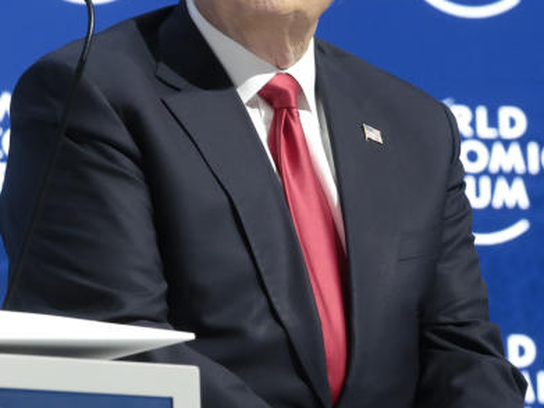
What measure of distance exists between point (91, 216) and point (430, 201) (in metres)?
0.69

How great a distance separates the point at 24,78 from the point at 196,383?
5.54 ft

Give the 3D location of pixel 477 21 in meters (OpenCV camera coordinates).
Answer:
(0.43, -0.38, 7.51)

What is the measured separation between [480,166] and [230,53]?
2348 millimetres

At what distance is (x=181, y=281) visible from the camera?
4674mm

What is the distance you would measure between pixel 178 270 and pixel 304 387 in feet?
0.73

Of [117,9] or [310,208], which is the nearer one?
[310,208]

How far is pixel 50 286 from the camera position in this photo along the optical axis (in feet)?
15.2

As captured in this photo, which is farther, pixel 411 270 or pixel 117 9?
pixel 117 9

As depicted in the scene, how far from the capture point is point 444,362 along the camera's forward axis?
196 inches

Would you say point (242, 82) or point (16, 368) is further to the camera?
point (242, 82)

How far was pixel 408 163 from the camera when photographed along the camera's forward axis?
518cm

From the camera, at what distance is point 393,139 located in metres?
5.22

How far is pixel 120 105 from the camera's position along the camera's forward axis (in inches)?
189

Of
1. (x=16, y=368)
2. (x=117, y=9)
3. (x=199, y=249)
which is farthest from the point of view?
(x=117, y=9)

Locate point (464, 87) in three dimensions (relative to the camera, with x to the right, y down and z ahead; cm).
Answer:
(40, -24, 746)

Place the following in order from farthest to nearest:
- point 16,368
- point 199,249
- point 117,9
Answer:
point 117,9, point 199,249, point 16,368

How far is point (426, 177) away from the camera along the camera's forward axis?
5.19m

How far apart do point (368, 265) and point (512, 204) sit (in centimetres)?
261

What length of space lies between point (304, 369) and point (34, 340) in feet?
5.04

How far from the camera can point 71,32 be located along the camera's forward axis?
6.99 m

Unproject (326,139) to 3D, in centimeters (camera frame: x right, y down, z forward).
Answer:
(8, -9, 516)

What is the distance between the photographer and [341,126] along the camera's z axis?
5.13 meters
